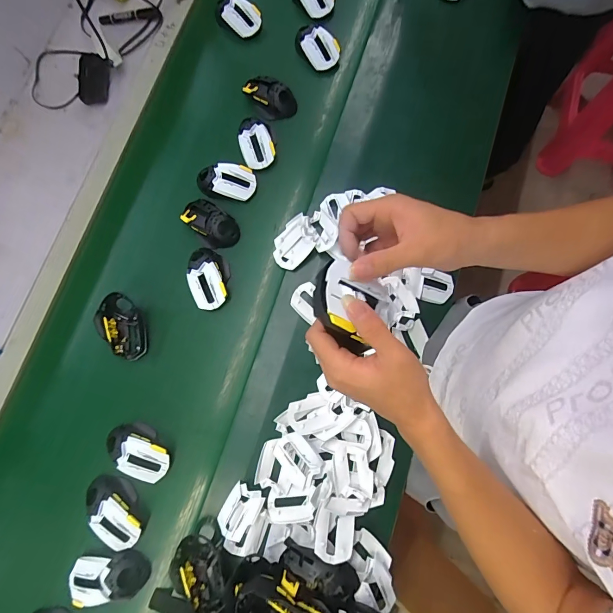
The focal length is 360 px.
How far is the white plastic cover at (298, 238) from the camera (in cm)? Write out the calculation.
Opposite edges: (310, 219), (275, 262)
True size ~ 10.4 cm
Size in pixels = sqrt((310 - 275)**2 + (262 - 219)**2) = 55 px
Depth = focal length * true size / size in pixels = 360 * 10.4 / 55 = 68.1 cm
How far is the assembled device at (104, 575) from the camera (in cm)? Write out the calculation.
Opposite edges: (68, 583), (151, 573)
True size ~ 13.1 cm
Size in pixels = sqrt((151 - 68)**2 + (583 - 573)**2) = 84 px
Depth = focal length * true size / size in pixels = 360 * 13.1 / 84 = 56.1 cm
